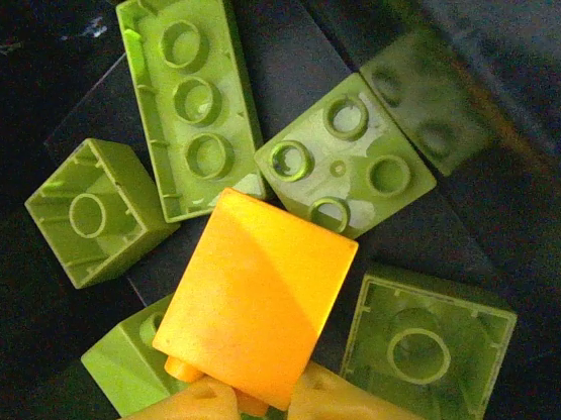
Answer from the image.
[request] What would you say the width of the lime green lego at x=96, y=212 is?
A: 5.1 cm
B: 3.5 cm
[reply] B
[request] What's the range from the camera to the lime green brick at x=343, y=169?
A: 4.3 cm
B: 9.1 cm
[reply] B
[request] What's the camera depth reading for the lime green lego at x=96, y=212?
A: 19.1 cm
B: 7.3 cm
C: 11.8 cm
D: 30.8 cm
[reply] C
